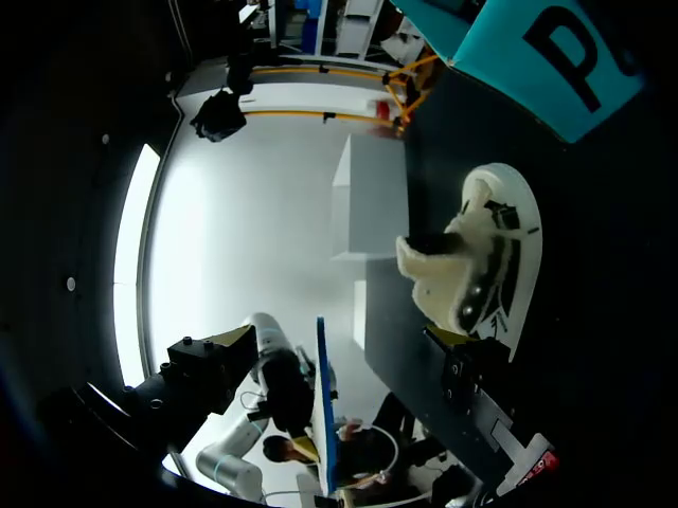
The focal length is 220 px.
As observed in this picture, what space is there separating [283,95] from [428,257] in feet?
7.727

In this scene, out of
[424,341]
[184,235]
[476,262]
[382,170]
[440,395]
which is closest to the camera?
[476,262]

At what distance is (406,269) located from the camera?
23.2 cm

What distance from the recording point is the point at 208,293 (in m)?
1.544

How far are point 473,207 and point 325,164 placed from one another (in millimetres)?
1800

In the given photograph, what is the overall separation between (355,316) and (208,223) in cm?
141.9

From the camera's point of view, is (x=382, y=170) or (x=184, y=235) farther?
(x=184, y=235)

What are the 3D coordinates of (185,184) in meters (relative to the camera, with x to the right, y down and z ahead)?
(-1.424, -0.617, 1.637)

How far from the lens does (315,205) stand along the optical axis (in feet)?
5.768

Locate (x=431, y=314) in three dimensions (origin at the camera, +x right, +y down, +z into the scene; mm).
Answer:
(103, 72, 232)

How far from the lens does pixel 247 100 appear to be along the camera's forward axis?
1.764 m

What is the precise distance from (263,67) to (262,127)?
2.098 feet

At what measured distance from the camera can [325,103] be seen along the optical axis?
6.387 ft

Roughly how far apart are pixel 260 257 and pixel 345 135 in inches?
52.20

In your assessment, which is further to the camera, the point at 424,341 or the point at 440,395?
the point at 424,341

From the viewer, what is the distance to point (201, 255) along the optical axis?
1.577m

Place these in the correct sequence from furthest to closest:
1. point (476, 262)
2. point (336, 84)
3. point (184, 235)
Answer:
point (336, 84)
point (184, 235)
point (476, 262)

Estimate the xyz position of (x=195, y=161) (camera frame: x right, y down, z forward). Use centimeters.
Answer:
(-138.3, -86.0, 168.0)

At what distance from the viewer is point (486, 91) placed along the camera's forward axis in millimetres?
202

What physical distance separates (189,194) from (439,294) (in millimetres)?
2105

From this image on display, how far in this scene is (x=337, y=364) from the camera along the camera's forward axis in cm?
160.7

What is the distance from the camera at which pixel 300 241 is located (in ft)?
5.591

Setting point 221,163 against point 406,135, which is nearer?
point 406,135
